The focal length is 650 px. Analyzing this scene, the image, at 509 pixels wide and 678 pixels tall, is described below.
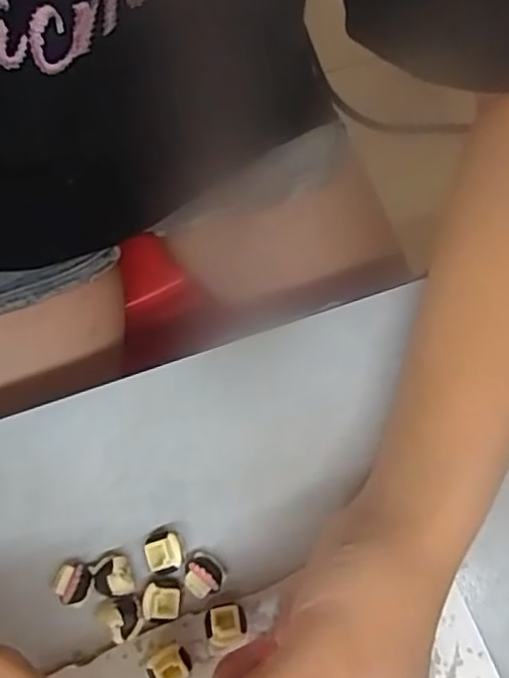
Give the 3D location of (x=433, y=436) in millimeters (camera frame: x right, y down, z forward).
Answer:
(65, 36, 234)

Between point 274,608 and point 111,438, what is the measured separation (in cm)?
9.9

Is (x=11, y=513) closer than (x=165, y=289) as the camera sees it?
Yes

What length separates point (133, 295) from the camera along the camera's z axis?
0.52 metres

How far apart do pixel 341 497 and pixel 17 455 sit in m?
0.14

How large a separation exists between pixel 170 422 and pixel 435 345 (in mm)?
117

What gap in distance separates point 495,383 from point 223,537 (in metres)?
0.13

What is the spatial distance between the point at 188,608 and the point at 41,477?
8.3 centimetres

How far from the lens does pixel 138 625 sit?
0.824ft

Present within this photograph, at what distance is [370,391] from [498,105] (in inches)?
5.28

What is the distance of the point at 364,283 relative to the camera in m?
0.52

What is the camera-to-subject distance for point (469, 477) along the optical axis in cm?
22.4

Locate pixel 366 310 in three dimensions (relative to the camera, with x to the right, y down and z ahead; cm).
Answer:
(5.1, -1.3, 29.9)

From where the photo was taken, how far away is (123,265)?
0.52 meters

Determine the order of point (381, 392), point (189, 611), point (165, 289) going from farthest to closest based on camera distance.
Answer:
1. point (165, 289)
2. point (381, 392)
3. point (189, 611)

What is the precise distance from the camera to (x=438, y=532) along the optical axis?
21.4 centimetres

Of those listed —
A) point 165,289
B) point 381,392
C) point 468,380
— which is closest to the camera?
point 468,380

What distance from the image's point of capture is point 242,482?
0.28 meters

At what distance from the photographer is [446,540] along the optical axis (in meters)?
0.21

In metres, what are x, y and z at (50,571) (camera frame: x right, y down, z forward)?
(-0.083, 0.095, 0.264)

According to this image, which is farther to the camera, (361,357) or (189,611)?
(361,357)

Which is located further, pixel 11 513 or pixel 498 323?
pixel 11 513

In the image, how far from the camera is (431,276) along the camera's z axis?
0.929 ft
